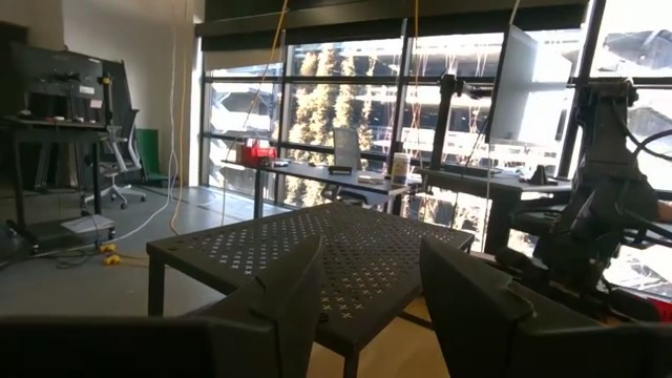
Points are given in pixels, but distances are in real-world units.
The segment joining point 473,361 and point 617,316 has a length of 19.0in.
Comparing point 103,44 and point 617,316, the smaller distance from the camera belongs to point 617,316.
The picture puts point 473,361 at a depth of 2.9in.
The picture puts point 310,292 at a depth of 3.3in.
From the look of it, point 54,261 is 90.5in from the camera.
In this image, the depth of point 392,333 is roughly 19.0in.
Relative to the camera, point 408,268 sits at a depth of 12.7in.
